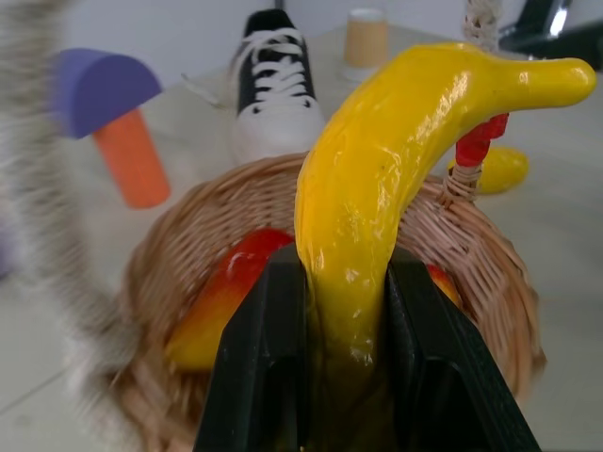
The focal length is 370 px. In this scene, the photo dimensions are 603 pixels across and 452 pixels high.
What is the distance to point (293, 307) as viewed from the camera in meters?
0.064

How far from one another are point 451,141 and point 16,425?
29.4 cm

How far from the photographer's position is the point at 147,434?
0.130 metres

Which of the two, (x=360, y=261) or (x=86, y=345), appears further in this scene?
(x=86, y=345)

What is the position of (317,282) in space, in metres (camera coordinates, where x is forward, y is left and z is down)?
(0.074, -0.003, 0.011)

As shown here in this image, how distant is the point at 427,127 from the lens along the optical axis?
0.081m

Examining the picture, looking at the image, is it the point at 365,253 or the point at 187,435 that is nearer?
the point at 365,253

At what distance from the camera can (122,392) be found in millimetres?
134

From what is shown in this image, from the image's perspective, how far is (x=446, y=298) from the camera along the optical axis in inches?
2.70

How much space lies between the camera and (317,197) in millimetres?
78

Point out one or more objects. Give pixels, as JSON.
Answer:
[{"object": "yellow lemon", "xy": [498, 168]}]

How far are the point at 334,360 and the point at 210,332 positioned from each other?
0.151m

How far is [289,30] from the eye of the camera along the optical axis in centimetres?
40.2

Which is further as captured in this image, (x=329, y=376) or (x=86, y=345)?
(x=86, y=345)

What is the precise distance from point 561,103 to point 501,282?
0.112 meters

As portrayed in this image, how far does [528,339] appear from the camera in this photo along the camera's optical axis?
0.154 m

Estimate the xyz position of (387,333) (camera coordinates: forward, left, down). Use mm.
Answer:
(73, -17, 21)
